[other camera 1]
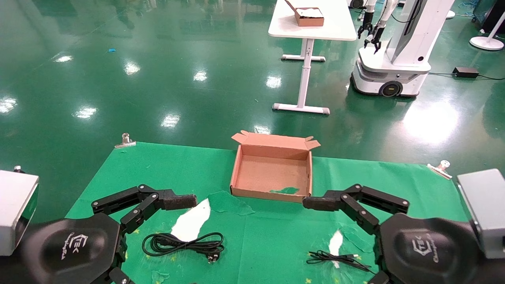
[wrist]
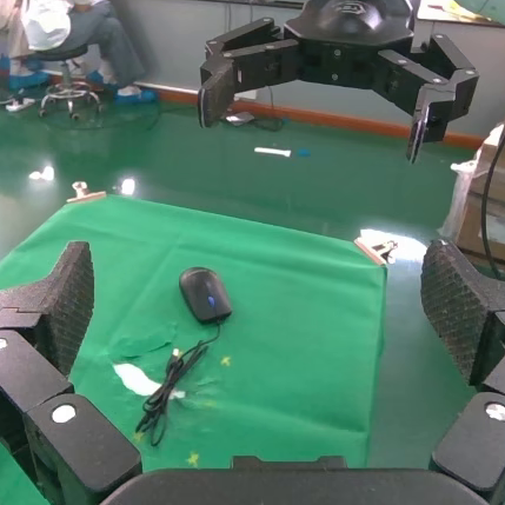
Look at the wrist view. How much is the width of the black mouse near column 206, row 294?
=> 5.8 cm.
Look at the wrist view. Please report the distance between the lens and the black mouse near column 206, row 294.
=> 72.2 cm.
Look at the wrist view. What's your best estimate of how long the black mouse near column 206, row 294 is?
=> 8.8 cm.
